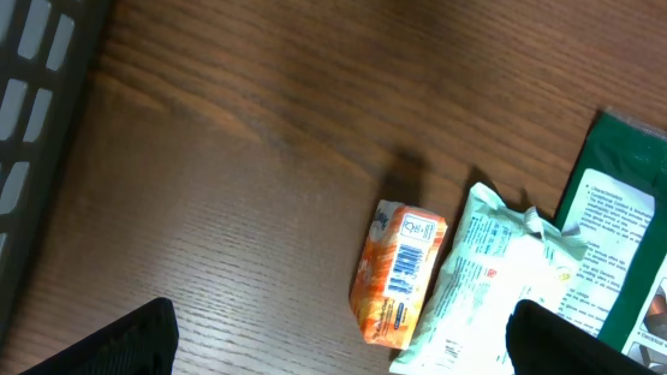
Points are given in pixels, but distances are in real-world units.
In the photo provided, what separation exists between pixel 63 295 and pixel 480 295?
0.255 metres

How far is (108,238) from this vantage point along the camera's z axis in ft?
0.792

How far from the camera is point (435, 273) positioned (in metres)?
0.258

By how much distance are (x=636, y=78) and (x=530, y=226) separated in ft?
0.456

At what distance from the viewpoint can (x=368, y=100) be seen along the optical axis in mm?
252

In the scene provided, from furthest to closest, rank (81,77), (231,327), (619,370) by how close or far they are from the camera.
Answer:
1. (231,327)
2. (81,77)
3. (619,370)

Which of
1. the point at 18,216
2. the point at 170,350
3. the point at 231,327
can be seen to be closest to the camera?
the point at 170,350

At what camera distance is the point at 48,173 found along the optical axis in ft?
0.723

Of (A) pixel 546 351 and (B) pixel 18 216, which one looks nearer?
(A) pixel 546 351

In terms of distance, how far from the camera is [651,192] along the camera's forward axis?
10.15 inches

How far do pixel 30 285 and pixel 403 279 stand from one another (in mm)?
224

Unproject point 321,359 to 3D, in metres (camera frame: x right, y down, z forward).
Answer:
(-0.008, 0.112, 0.255)

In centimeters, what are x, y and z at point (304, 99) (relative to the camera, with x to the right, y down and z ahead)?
(-1.8, -5.6, 24.9)

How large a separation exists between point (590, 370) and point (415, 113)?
20.7 centimetres

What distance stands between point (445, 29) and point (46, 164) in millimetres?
252

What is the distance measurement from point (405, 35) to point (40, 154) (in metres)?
0.220

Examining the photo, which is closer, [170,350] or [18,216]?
[170,350]

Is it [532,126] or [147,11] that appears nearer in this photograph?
[147,11]

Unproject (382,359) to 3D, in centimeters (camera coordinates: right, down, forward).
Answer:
(3.3, 11.4, 25.8)

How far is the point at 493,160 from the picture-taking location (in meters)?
0.260

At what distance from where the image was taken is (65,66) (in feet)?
0.640

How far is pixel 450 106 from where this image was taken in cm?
25.7

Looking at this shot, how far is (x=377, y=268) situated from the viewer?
0.211m
